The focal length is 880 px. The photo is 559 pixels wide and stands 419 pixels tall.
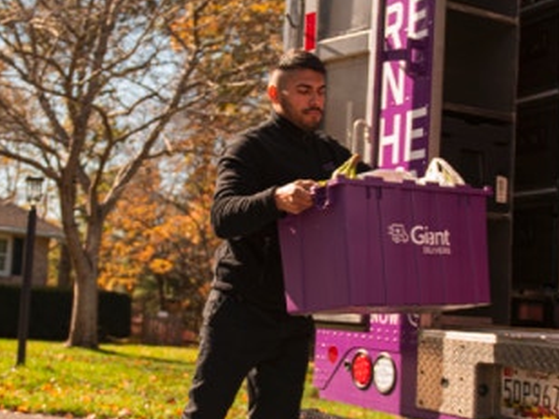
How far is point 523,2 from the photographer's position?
571 centimetres

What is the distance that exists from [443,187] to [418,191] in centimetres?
13

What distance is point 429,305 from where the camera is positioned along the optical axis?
10.5 feet

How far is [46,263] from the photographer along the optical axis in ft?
95.0

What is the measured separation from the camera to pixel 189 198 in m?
27.1

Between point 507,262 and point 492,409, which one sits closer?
point 492,409

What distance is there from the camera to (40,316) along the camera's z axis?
23404mm

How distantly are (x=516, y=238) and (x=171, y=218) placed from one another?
24690 mm

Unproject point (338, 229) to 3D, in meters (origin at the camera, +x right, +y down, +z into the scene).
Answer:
(0.20, 0.07, 3.03)

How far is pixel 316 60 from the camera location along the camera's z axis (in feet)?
11.4

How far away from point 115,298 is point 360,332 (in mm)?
21664

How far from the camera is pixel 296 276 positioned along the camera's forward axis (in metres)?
3.17

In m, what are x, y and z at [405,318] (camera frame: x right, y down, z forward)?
(0.58, 0.50, 4.06)

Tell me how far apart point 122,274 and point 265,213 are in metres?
30.1

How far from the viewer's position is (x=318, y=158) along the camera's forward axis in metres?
3.66

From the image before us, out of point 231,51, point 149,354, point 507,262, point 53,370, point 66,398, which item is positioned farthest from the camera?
point 149,354

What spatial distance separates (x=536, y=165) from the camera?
17.9ft

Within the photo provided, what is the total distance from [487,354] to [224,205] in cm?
128

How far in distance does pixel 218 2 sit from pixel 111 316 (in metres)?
13.1

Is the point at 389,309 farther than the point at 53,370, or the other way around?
the point at 53,370

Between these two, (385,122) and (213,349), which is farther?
(385,122)

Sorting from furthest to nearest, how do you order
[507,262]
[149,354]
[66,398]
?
[149,354] → [66,398] → [507,262]

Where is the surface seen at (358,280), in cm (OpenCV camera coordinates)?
(27, 24, 302)
